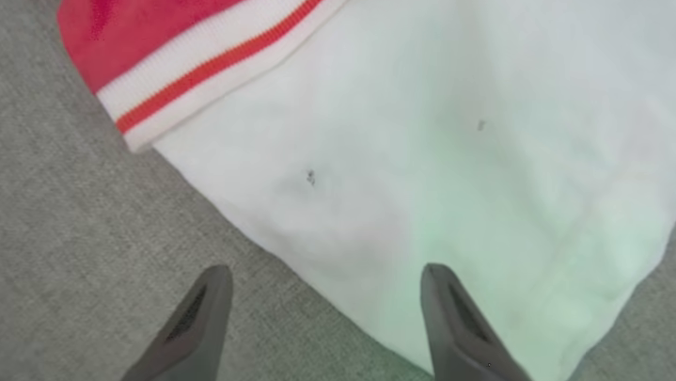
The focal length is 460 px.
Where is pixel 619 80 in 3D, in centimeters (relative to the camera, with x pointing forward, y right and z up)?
(12.7, 7.4, 2.9)

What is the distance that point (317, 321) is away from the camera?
0.432 ft

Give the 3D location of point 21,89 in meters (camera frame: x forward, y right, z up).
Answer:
(0.123, -0.087, 0.028)

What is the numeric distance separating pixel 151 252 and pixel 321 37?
0.07m

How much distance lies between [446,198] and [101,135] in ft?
0.31

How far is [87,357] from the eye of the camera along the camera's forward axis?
0.13 meters

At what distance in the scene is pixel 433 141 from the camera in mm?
125

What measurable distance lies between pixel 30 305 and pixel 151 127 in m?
0.06

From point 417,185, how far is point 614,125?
54 millimetres

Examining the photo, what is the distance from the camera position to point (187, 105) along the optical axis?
118mm

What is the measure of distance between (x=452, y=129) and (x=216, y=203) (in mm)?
65

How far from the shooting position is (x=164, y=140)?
0.394 ft

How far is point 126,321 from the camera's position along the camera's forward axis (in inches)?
4.97

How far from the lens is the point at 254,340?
13.0cm

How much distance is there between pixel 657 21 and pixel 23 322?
0.19 metres

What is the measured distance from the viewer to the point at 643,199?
12.7cm

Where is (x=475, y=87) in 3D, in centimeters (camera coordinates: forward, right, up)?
(12.4, 3.5, 2.7)

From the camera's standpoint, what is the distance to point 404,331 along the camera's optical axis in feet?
0.43
